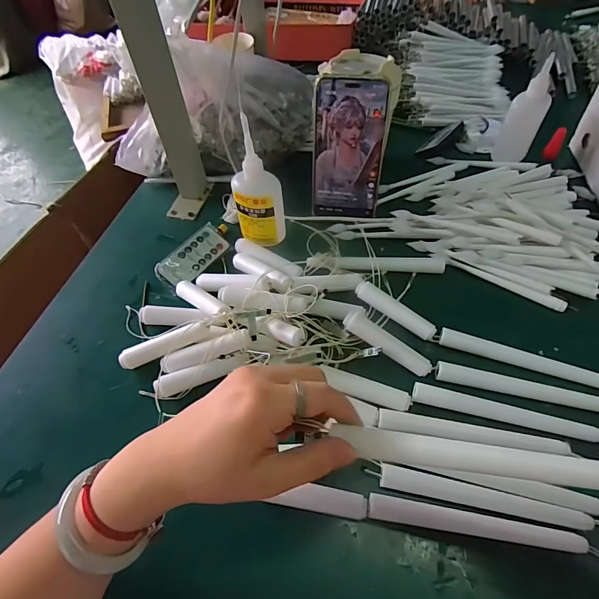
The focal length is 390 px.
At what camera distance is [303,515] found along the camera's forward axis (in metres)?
0.305

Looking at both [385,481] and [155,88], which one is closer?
[385,481]

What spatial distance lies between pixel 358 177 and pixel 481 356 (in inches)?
9.43

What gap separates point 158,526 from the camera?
0.800 ft

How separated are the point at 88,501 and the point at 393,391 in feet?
0.789

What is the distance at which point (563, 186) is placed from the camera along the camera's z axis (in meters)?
0.489

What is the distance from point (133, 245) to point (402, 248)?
0.337 metres

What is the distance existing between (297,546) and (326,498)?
0.045 m

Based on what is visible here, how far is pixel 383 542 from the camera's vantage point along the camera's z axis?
0.292 meters

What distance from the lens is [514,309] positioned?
16.20 inches

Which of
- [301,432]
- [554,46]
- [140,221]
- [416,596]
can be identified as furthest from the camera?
[554,46]

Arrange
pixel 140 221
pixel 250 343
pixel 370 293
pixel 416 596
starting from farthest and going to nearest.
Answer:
pixel 140 221 > pixel 370 293 > pixel 250 343 > pixel 416 596

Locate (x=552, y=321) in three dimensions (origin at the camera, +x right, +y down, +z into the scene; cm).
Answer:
(26.1, 2.3, 40.3)

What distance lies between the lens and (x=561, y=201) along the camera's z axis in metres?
0.466

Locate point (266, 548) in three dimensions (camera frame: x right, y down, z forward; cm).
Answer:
(-2.6, 19.2, 30.2)

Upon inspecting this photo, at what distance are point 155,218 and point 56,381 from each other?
0.782 feet

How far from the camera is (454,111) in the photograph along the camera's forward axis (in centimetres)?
59.9

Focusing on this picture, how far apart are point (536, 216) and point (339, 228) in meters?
0.221

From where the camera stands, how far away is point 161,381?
35.7 centimetres

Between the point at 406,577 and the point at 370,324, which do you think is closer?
the point at 406,577

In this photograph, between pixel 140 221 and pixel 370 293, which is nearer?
pixel 370 293

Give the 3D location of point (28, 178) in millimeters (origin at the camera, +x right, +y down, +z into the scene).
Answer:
(-1335, -594, 1925)

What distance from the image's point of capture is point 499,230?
43.9 cm
